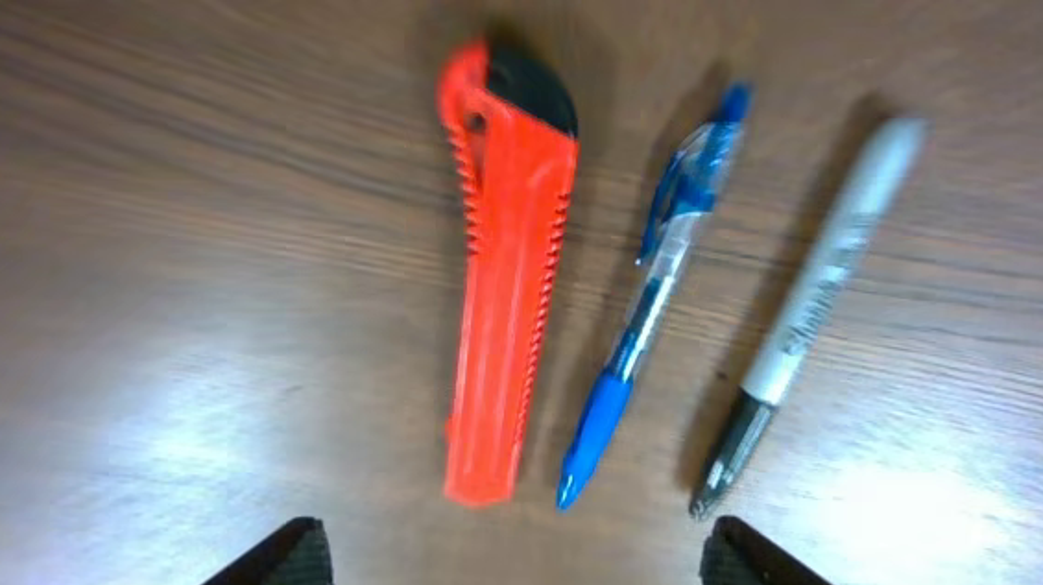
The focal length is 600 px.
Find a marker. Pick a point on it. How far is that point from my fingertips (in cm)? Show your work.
Where the fingertips would meet: at (518, 546), depth ≈ 9.5 cm
Marker: at (885, 159), depth ≈ 15.9 cm
Forward = object depth - fingertip depth = 15.9 - 9.5 = 6.4 cm
Right of the fingertips ≈ 9.7 cm
Down from the fingertips ≈ -8.0 cm
Distance = √(forward² + right² + down²) = √(6.4² + 9.7² + (-8.0)²) = 14.1 cm
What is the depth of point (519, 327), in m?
0.178
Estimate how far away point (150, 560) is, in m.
0.246
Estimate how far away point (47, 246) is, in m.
0.196
